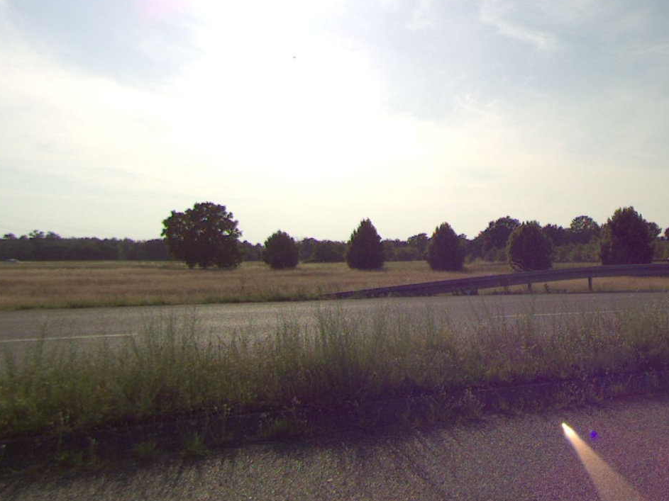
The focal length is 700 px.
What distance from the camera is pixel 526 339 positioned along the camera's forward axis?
23.2ft

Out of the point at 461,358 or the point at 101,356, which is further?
the point at 461,358

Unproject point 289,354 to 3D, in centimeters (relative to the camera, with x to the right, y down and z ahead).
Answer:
(-35, 83, 603)

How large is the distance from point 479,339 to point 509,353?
26.5 inches

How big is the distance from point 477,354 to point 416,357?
926 mm

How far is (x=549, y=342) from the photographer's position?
6.92 m

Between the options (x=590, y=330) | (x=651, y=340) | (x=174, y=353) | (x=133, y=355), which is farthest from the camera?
(x=590, y=330)

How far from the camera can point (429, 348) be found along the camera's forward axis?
6.72m

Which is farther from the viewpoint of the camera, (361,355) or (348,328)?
(348,328)

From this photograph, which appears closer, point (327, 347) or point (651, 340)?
point (327, 347)

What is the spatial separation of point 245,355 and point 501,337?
248 cm

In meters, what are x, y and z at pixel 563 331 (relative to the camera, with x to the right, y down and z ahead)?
(2.34, 0.81, 6.90)

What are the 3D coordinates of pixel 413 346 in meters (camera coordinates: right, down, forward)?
(0.75, 0.87, 6.52)

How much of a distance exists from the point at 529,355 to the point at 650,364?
1294mm

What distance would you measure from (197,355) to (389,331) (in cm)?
163

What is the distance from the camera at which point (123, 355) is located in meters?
5.80

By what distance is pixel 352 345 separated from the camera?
5.97m

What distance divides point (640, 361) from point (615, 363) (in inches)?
12.2

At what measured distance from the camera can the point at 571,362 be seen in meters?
6.57

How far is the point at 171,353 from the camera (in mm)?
5726

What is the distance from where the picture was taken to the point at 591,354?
6736 millimetres

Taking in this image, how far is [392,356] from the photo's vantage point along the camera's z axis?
6.20 meters

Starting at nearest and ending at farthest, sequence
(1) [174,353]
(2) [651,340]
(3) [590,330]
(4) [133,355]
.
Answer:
(4) [133,355] < (1) [174,353] < (2) [651,340] < (3) [590,330]
